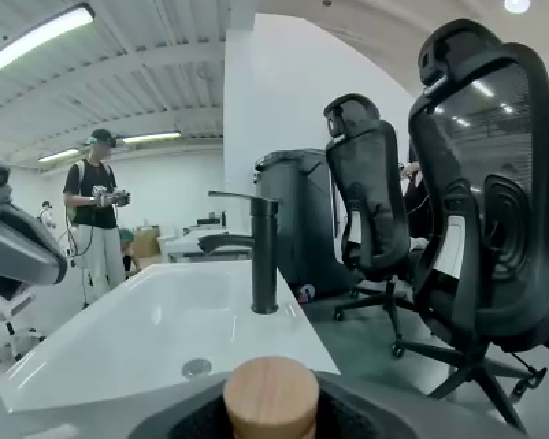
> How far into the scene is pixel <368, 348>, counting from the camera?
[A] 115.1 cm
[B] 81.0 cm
B
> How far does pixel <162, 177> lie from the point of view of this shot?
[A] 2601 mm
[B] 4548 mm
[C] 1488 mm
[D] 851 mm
B
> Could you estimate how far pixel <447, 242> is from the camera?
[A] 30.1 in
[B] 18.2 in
B
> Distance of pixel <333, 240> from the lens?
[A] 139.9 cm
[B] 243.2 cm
A
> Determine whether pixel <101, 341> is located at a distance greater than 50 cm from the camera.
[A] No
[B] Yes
A
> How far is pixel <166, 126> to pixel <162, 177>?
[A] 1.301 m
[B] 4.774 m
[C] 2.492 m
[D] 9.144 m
A
